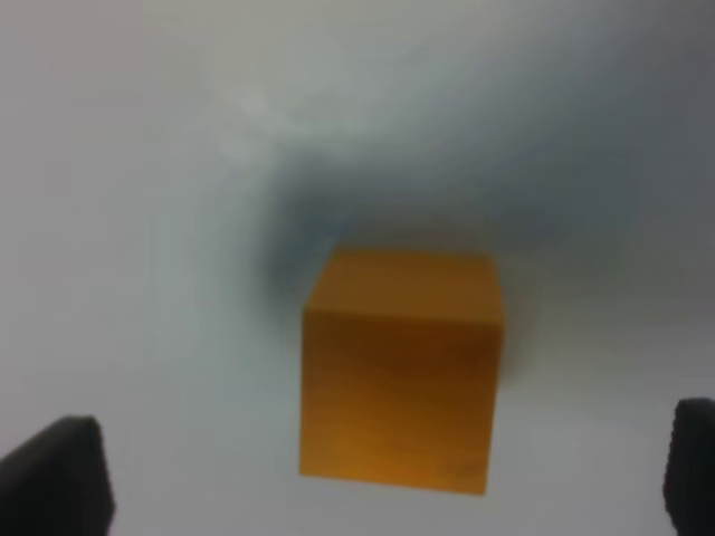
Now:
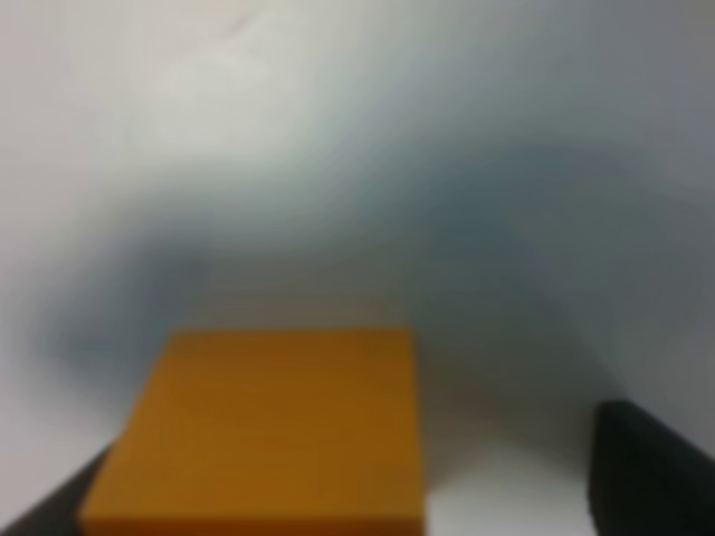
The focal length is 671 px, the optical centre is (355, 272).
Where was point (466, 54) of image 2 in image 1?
[539, 76]
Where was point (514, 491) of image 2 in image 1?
[561, 381]
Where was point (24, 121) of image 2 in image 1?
[272, 112]
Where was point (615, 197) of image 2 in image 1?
[628, 165]
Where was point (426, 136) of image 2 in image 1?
[512, 124]
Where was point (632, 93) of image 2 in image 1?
[637, 100]
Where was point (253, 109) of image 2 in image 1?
[408, 108]
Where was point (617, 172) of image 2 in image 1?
[629, 149]
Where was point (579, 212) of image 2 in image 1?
[606, 175]
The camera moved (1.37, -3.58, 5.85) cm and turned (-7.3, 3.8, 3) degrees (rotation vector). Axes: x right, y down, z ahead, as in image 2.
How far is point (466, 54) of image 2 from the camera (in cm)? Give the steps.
Match in image 1: (539, 76)
Lens distortion: small
Corrected for the turn = (539, 76) rotated by (7.3, -3.8, -3) degrees = (486, -26)
Disparity in y = -26 - 54 = -80 px
Pixels from centre = -26 - 272 = -298 px
Depth = (focal length · move down - pixels from centre · move ahead) / disparity = (671 · (-3.58) - (-298) · 5.85) / (-80) = (-2402.18 - (-1743.3)) / (-80) = -658.88 / (-80) = 8.2 cm
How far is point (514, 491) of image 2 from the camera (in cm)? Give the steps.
Match in image 1: (561, 381)
Lens distortion: small
Corrected for the turn = (561, 381) rotated by (7.3, -3.8, -3) degrees = (514, 284)
Disparity in y = 284 - 491 = -207 px
Pixels from centre = 284 - 272 = 12 px
Depth = (focal length · move down - pixels from centre · move ahead) / disparity = (671 · (-3.58) - 12 · 5.85) / (-207) = (-2402.18 - 70.2) / (-207) = -2472.38 / (-207) = 11.9 cm
